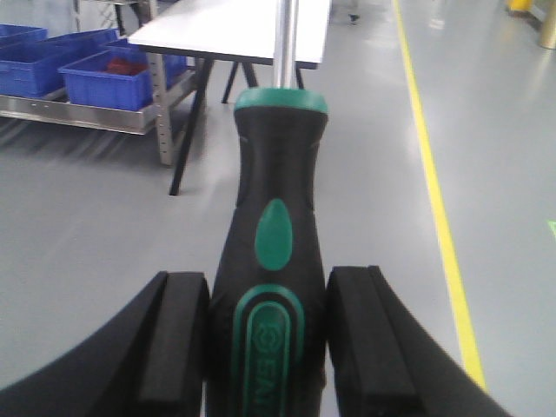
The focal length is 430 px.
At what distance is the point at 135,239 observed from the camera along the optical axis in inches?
67.09

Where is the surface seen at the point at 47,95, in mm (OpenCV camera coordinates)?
(-988, -418, 1934)

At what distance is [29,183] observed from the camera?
1967 mm

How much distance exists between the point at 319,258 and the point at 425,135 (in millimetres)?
2581

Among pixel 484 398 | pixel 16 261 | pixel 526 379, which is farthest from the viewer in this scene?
pixel 16 261

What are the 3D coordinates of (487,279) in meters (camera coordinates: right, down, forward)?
(0.820, 0.336, 1.614)

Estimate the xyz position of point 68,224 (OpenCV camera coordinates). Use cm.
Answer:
(-81.3, 14.3, 175.5)

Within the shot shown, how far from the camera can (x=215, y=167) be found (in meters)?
2.141

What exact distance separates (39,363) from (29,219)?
0.707 metres

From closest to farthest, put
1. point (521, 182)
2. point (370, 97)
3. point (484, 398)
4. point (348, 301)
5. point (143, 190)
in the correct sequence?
point (484, 398) < point (348, 301) < point (143, 190) < point (521, 182) < point (370, 97)

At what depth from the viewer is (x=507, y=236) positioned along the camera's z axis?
1812 mm

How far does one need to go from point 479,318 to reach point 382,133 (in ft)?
4.223

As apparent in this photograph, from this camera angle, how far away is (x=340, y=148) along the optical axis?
92.04 inches

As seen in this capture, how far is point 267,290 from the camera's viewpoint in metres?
0.099

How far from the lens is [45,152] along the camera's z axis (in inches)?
85.81

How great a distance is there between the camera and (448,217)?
1.899 m

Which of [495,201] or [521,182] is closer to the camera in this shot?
[495,201]

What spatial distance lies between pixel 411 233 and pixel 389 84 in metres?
1.636

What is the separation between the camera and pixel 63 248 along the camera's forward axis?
1642 millimetres

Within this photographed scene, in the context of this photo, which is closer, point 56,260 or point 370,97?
point 56,260

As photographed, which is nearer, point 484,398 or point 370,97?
point 484,398

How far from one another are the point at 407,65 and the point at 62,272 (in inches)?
115.85

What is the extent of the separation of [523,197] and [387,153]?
668mm
